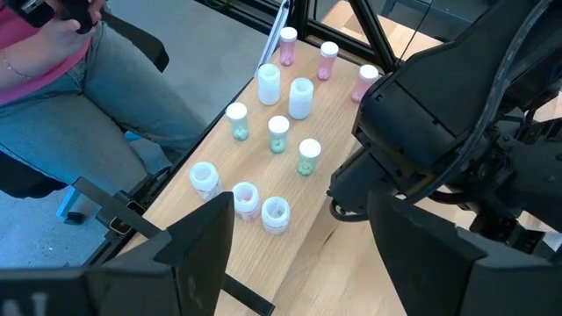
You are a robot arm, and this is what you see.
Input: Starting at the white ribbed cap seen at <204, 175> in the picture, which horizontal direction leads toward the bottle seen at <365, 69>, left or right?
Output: Right
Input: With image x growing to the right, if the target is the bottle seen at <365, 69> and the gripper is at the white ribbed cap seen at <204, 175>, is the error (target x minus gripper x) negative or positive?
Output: Positive
